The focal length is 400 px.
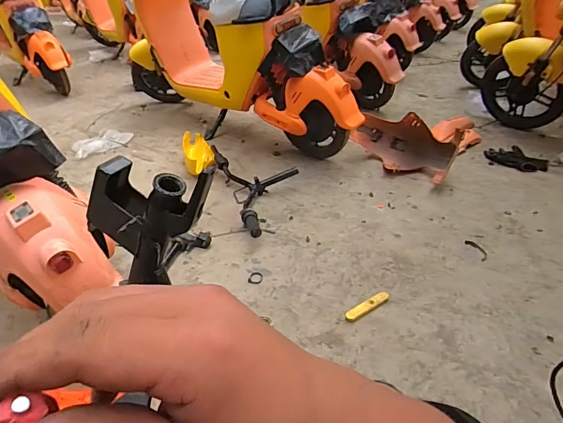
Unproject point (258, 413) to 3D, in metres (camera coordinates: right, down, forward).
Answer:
(-0.008, 0.067, 0.131)

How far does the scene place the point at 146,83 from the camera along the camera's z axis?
246.9cm

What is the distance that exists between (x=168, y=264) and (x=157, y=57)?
1283 millimetres

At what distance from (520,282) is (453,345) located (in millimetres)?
320

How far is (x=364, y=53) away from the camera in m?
2.00

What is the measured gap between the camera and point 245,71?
163.1cm

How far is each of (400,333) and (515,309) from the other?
310mm

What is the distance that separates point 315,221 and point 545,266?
671mm

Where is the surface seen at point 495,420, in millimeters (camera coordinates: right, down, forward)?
(422, 416, 832)

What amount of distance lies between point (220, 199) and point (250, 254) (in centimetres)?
35.1

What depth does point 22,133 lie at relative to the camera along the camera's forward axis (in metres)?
0.74

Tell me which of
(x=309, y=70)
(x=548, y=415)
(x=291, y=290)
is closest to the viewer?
(x=548, y=415)

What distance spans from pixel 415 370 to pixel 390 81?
148.7cm

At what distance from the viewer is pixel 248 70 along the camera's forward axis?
161.8 centimetres

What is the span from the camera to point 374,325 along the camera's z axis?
102.4 centimetres

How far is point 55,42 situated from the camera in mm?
2313

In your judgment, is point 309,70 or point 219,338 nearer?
point 219,338

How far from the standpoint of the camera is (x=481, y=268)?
120.0cm

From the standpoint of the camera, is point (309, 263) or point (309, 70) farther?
point (309, 70)

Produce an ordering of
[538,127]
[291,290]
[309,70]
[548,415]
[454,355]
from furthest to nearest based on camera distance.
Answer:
[538,127] > [309,70] > [291,290] > [454,355] > [548,415]

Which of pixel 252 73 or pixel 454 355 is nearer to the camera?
pixel 454 355

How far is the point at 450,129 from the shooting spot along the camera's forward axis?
1891 mm

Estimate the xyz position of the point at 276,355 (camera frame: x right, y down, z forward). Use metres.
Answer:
(-0.002, 0.052, 0.145)
